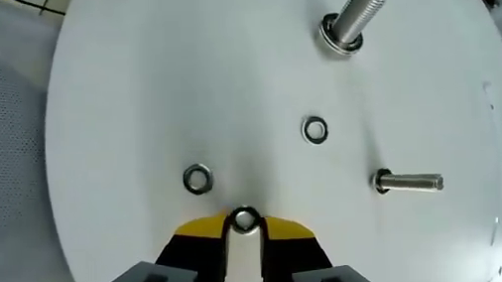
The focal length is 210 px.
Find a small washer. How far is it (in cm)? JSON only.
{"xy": [198, 179], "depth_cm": 12.7}
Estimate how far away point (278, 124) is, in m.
0.133
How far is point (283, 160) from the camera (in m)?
0.128
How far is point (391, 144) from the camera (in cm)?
12.9
